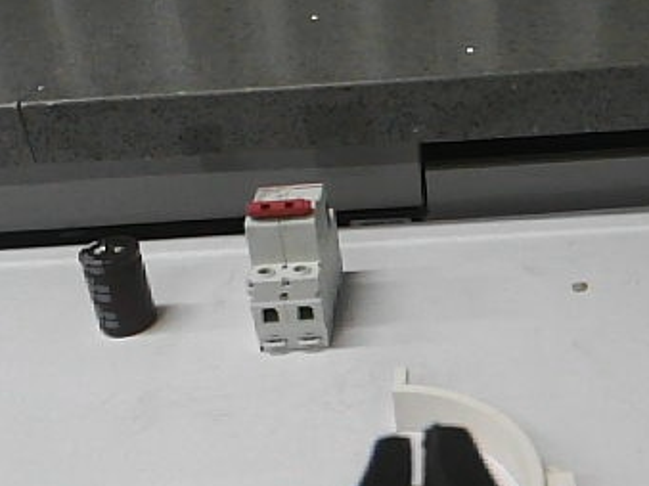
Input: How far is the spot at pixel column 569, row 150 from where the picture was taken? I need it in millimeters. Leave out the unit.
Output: 565
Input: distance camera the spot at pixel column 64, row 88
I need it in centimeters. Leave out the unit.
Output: 59.0
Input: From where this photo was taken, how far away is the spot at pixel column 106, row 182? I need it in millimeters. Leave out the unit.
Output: 602
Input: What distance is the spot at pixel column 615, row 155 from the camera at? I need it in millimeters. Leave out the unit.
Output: 554
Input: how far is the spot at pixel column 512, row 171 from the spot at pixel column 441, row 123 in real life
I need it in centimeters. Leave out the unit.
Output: 5.7
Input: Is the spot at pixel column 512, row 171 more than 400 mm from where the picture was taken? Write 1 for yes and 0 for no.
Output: 1
